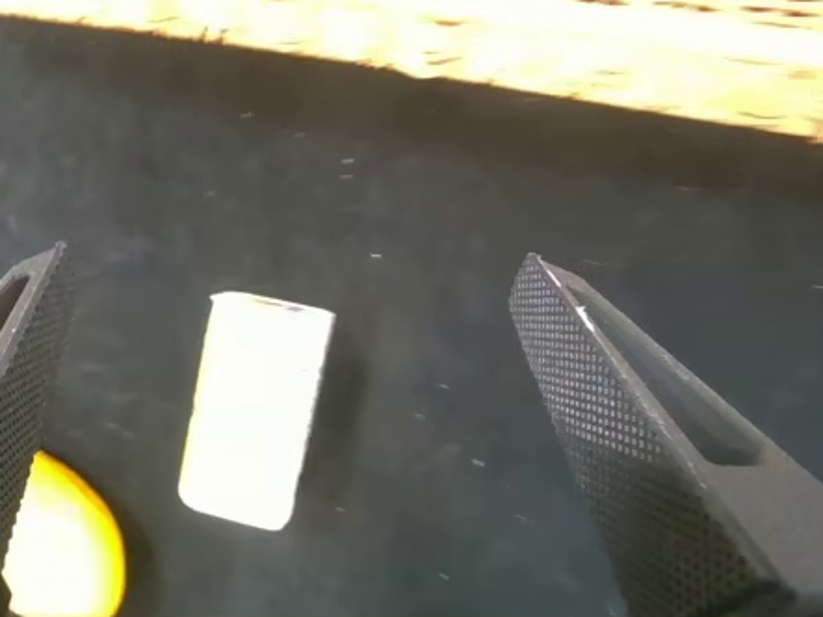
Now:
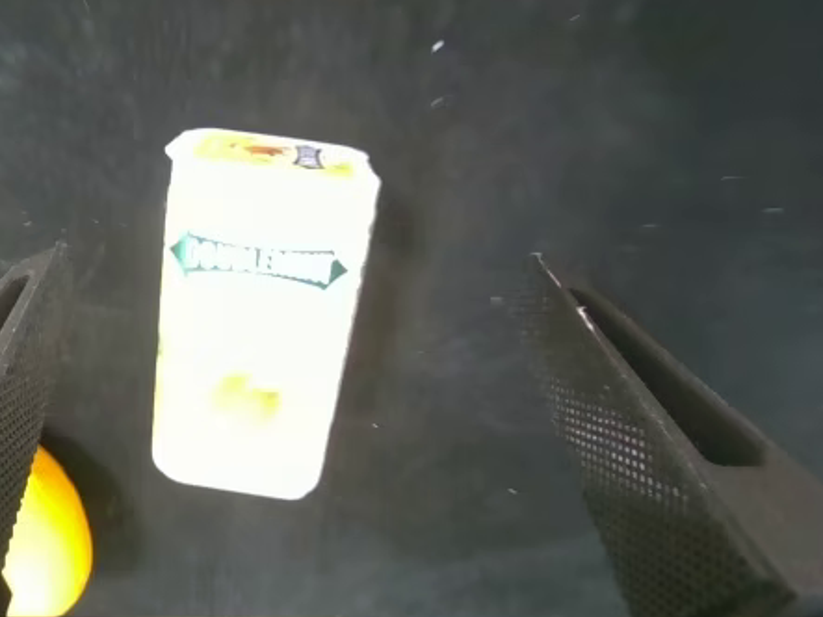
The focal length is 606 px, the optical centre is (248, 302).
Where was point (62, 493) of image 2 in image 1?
[110, 532]
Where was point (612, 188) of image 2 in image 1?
[486, 346]
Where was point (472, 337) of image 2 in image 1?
[404, 442]
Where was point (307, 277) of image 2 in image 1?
[284, 371]
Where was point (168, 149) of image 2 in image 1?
[212, 296]
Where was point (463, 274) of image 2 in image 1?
[396, 396]
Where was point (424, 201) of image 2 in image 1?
[369, 346]
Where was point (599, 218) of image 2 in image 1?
[480, 365]
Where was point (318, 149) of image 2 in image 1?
[302, 307]
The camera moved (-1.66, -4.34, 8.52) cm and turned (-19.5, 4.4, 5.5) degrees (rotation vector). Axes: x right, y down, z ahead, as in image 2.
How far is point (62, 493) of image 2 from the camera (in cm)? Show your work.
In image 1: (110, 532)
Lens distortion: small
Corrected for the turn = (110, 532) rotated by (19.5, -4.4, -5.5) degrees = (83, 331)
Shift in y = 331 - 493 = -162 px
Pixels from centre = 331 - 302 = 29 px
Depth = (focal length · move down - pixels from centre · move ahead) / shift = (606 · (-4.34) - 29 · 8.52) / (-162) = (-2630.04 - 247.08) / (-162) = -2877.12 / (-162) = 17.8 cm
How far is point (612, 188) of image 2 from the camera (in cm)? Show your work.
In image 1: (486, 346)
Lens distortion: small
Corrected for the turn = (486, 346) rotated by (19.5, -4.4, -5.5) degrees = (435, 116)
Shift in x = 435 - 612 = -177 px
Pixels from centre = 435 - 248 = 187 px
Depth = (focal length · move right - pixels from centre · move ahead) / shift = (606 · (-1.66) - 187 · 8.52) / (-177) = (-1005.96 - 1593.24) / (-177) = -2599.2 / (-177) = 14.7 cm
